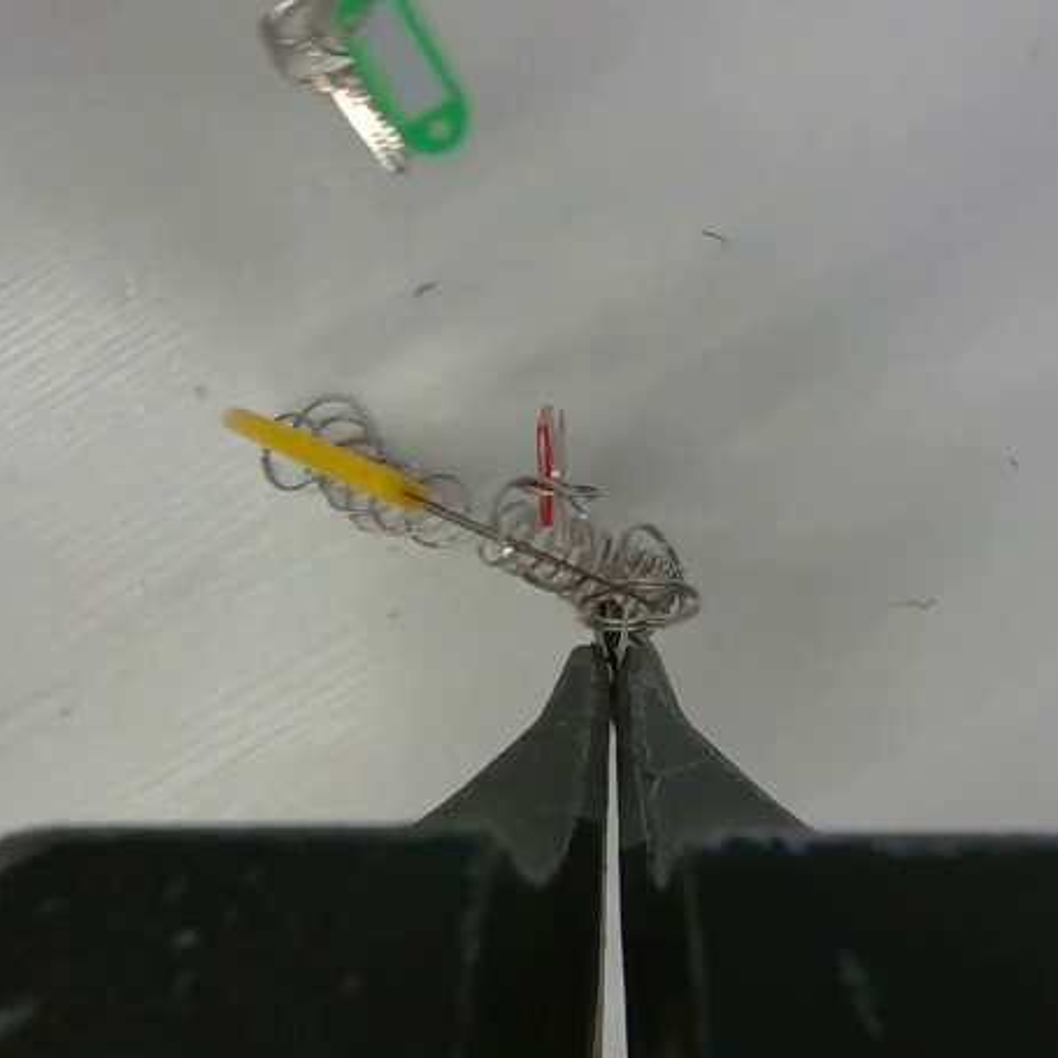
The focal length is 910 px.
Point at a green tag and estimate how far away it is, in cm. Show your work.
Location: (391, 47)
Opposite edges: (368, 88), (438, 51)
Apparent size = sqrt((438 - 368)**2 + (88 - 51)**2) = 79 px
Actual size ~ 2.2 cm
Depth = focal length * actual size / apparent size = 910 * 2.2 / 79 = 25.3 cm
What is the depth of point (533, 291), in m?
0.270
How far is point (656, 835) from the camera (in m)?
0.076
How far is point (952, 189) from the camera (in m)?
0.286
